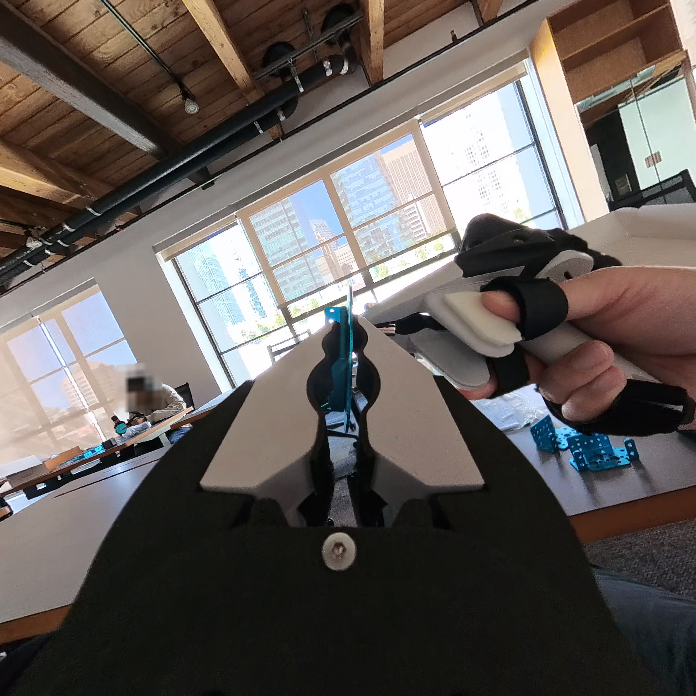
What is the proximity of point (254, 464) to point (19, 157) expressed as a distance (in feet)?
13.53

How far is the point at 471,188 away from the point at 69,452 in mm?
4898

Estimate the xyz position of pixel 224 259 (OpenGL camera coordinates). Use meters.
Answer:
(-1.725, 1.235, -4.068)

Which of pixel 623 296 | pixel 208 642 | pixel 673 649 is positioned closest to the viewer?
pixel 208 642

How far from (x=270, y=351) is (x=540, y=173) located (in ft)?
12.36

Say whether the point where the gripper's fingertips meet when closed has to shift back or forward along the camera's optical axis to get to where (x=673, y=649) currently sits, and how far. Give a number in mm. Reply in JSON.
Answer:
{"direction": "forward", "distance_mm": 133}

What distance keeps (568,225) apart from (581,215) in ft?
0.78

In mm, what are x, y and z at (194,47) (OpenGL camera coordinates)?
(-1254, 2461, -2390)

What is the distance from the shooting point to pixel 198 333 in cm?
405.0

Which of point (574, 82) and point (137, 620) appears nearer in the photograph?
point (137, 620)

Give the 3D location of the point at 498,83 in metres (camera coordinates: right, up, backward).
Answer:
(1.639, 2.882, -3.178)

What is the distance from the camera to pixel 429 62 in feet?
10.24

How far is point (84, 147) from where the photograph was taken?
9.346 feet

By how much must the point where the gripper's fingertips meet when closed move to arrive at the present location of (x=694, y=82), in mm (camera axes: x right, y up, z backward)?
(3220, 2450, -2561)

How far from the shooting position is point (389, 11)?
2774mm

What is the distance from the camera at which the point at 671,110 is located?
2875mm

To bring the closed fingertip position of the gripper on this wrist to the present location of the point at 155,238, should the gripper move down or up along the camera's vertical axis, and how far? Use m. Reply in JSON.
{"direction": "up", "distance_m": 1.414}

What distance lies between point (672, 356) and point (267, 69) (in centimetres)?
362.0

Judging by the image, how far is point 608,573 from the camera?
417 millimetres

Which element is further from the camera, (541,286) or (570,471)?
(570,471)

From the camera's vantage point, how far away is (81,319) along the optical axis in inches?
167.90

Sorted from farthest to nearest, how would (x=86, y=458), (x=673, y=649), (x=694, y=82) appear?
(x=694, y=82), (x=86, y=458), (x=673, y=649)

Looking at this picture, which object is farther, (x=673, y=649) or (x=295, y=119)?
(x=295, y=119)

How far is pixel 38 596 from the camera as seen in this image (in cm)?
44.4

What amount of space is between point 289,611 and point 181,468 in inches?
1.60

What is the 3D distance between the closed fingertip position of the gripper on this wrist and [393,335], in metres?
0.03

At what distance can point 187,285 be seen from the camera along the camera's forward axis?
4.18m
